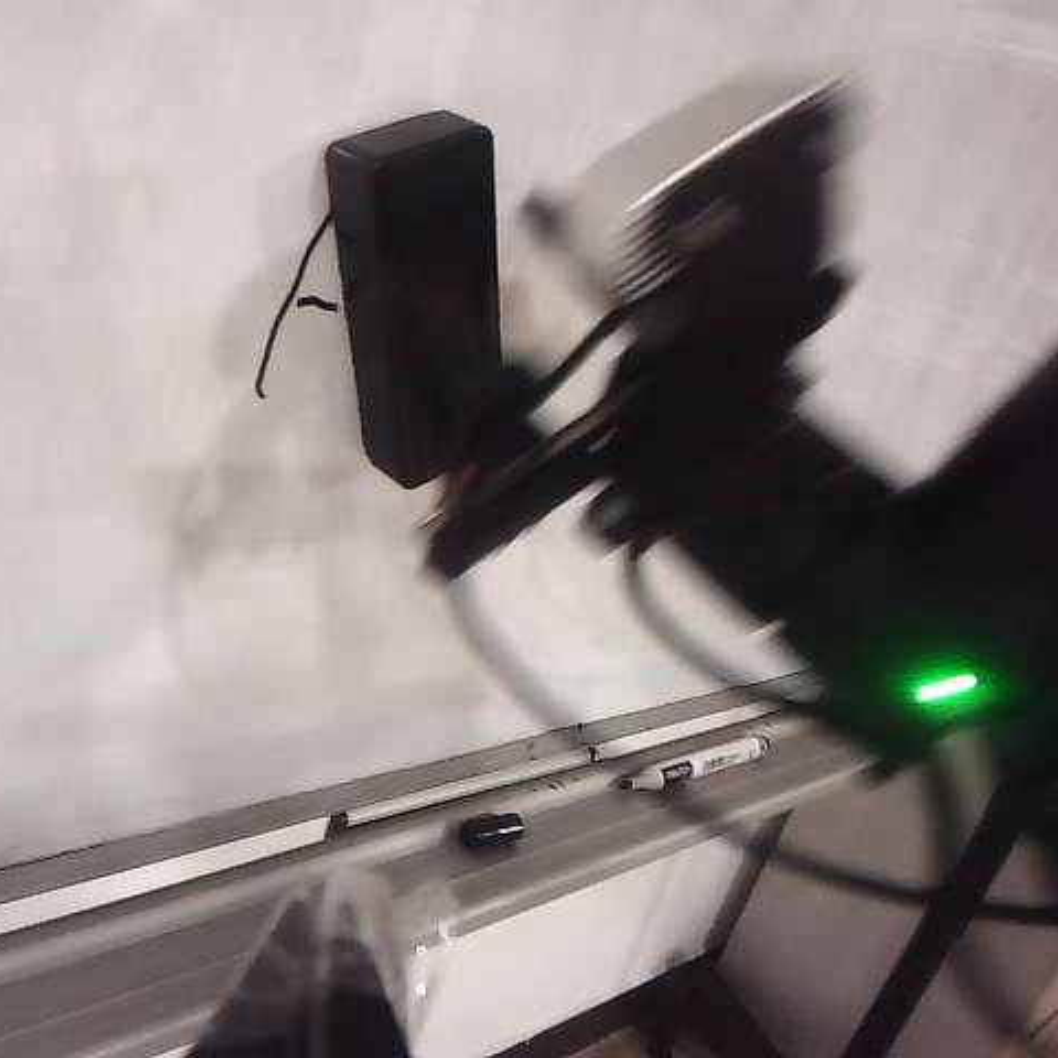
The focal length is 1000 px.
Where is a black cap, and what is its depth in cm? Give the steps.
Position in the image: (494, 829)
Opposite edges: (455, 840), (523, 823)
Size in the image = √((523 − 455)² + (840 − 823)²) = 70 px
Actual size ≈ 4.0 cm
Distance from the camera = focal length × actual size ÷ size in the image = 1000 × 4.0 ÷ 70 = 57.1 cm
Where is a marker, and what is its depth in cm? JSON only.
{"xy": [693, 768], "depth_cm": 63.6}
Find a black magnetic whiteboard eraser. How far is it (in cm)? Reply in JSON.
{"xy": [419, 289], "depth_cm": 33.1}
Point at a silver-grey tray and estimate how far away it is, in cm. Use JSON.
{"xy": [126, 882], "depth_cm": 43.8}
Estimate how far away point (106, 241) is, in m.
0.299
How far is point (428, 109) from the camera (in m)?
0.333
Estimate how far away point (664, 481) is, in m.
0.279
